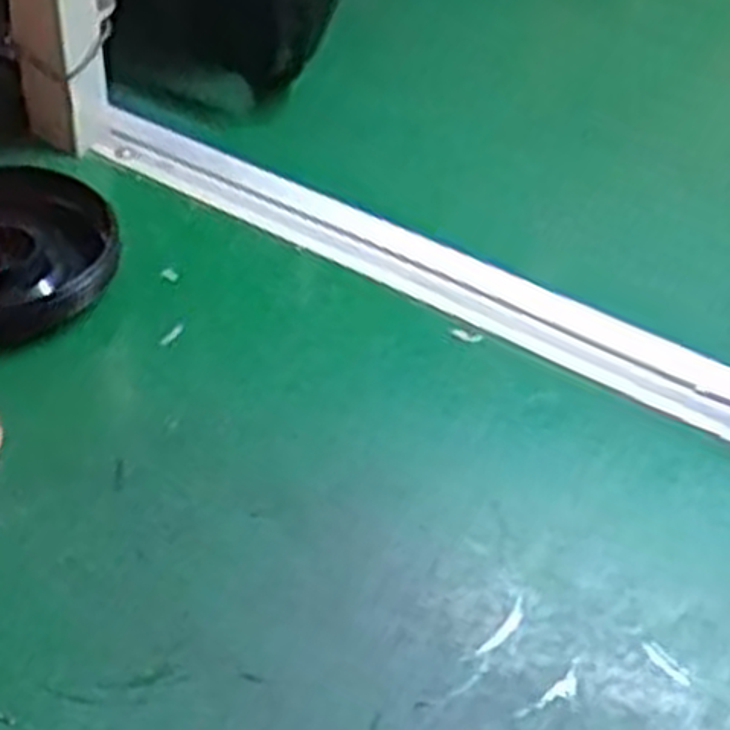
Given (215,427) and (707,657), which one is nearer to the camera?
(707,657)

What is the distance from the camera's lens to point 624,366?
0.592 m

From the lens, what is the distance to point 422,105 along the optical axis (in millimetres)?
875

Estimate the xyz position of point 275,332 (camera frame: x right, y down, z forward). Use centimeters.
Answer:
(-4.5, -1.6, 59.8)

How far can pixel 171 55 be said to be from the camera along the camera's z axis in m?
0.800

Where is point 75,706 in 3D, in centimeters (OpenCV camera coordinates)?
(-10.7, 12.6, 44.0)

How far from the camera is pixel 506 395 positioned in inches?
22.57

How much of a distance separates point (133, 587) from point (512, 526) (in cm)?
16.2

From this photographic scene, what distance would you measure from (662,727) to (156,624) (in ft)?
0.627

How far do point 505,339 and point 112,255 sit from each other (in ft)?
0.680

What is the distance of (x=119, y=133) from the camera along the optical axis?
2.334 ft

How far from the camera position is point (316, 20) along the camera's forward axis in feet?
2.450

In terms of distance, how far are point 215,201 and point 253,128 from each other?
10.3 centimetres

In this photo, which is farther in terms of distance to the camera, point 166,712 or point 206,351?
point 206,351

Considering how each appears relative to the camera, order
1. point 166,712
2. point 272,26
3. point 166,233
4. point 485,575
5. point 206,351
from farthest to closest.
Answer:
point 272,26 → point 166,233 → point 206,351 → point 485,575 → point 166,712

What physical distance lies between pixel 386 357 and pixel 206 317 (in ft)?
0.307

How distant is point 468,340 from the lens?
0.600m

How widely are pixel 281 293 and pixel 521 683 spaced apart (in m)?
0.242

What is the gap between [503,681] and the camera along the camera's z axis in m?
0.462

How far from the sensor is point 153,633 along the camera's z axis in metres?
0.464

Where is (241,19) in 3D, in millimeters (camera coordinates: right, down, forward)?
(-80, -223, 775)

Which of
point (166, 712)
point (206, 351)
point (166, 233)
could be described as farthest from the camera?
point (166, 233)

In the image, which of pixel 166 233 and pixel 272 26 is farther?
pixel 272 26
